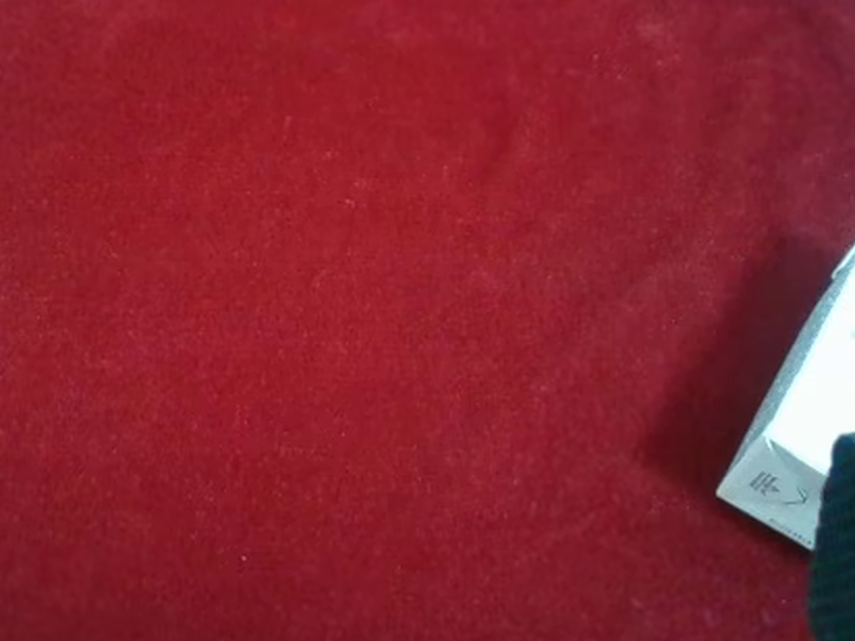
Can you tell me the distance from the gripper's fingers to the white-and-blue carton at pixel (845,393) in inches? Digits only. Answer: 11.7
